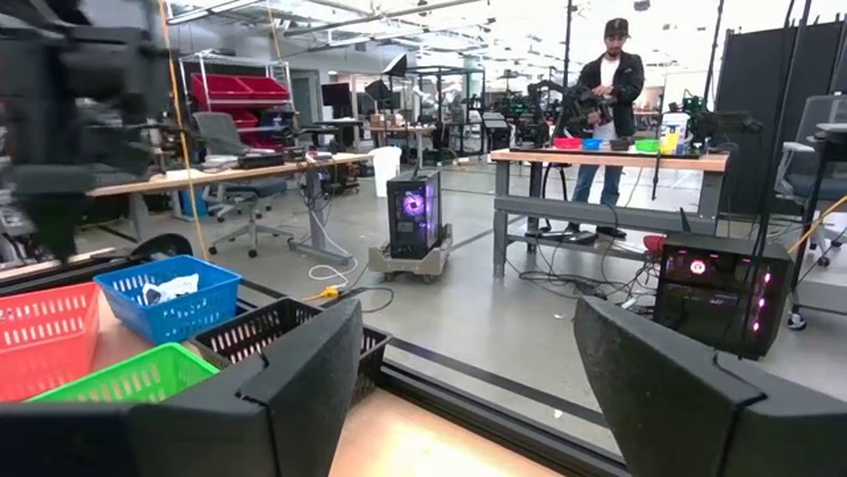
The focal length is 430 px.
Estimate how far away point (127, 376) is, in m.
0.347
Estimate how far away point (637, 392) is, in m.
0.079
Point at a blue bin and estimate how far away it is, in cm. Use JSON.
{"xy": [168, 322], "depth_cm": 46.3}
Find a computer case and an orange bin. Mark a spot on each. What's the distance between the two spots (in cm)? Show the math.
Computer case: pixel (416, 186), depth ≈ 242.2 cm
Orange bin: pixel (50, 317), depth ≈ 48.7 cm
Offset in the image plane ≈ 54.6 cm
Depth offset = 242.2 − 48.7 = 193.5 cm
Distance = √(offset in the image plane² + depth offset²) = √(54.6² + 193.5²) = 201.1 cm
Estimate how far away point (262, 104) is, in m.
3.516
